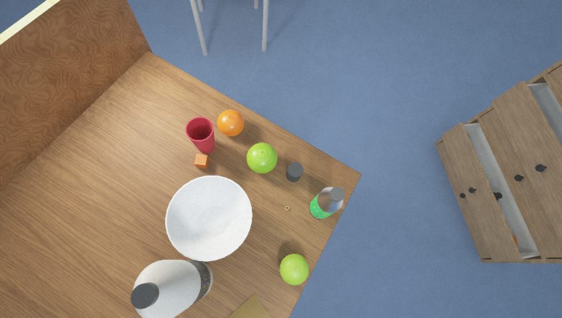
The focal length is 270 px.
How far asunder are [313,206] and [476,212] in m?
1.094

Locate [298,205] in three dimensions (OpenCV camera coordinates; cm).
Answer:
(4.7, 12.2, 72.3)

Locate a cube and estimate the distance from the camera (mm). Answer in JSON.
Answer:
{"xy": [201, 161], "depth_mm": 711}

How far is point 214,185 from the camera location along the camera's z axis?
0.677 meters

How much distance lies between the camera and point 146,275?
15.72 inches

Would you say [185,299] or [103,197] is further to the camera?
[103,197]

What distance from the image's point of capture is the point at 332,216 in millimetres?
719

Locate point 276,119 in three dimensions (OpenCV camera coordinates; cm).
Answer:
(-2.6, -23.7, 163.4)

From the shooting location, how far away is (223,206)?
2.294 feet

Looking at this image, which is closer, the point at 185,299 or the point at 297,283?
the point at 185,299

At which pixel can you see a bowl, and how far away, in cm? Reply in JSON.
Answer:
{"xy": [209, 218], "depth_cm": 68.7}

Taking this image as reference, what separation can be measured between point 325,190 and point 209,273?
0.317m

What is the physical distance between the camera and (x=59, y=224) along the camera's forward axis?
2.148ft

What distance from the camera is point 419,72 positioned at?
6.097ft

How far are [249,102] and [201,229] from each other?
1.113 metres

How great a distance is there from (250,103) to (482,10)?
1.994 m

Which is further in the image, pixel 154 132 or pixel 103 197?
pixel 154 132

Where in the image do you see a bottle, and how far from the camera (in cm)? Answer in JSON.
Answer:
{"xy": [327, 202], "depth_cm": 58.5}

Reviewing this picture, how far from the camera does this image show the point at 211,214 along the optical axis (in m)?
0.690

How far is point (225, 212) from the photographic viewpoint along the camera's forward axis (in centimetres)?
69.5
